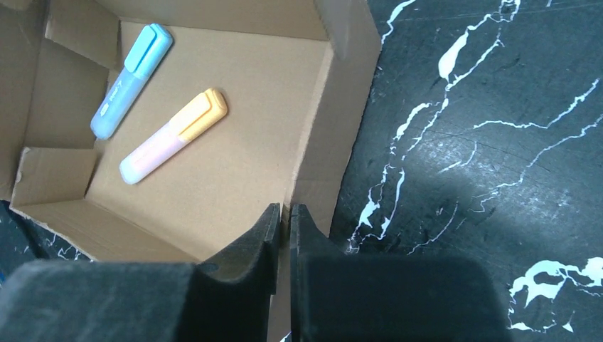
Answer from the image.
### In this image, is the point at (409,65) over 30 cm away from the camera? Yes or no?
no

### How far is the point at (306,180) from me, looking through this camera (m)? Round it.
0.15 m

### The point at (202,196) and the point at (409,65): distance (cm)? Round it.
17 cm

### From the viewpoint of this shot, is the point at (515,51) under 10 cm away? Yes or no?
no

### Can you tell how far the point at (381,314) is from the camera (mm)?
30 mm

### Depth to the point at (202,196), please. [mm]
241 mm

